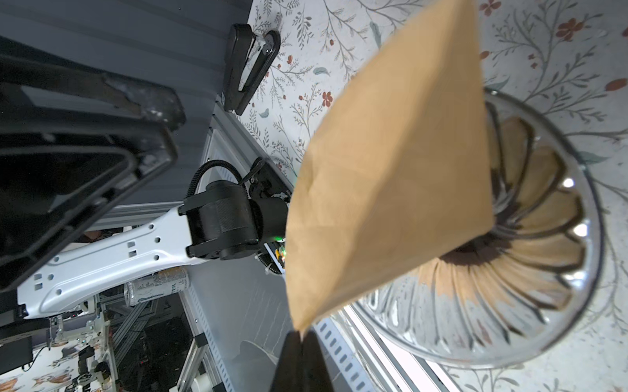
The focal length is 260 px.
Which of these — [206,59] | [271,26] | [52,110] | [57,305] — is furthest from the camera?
[206,59]

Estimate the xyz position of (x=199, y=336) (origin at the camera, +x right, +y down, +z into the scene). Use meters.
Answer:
(-0.295, 0.338, 0.666)

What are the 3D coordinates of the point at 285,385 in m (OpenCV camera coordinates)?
(-0.008, 0.046, 0.068)

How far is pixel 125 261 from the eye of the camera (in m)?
0.286

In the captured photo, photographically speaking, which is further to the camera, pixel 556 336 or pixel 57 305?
pixel 57 305

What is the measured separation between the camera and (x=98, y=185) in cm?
8.9

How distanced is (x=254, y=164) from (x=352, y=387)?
339 mm

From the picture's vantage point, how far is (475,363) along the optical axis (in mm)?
242

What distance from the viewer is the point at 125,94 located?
97 millimetres

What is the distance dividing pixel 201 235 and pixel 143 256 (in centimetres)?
6.6

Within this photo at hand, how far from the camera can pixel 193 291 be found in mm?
712

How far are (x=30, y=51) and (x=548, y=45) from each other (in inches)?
11.64

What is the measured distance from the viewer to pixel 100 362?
2.564 meters

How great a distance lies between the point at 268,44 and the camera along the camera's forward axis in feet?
1.335

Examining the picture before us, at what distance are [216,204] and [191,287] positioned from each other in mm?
536

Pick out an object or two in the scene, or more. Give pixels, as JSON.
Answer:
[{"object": "filter", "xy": [388, 171]}]

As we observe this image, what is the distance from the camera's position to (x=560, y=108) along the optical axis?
0.643 ft

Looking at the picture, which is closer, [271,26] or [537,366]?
[537,366]
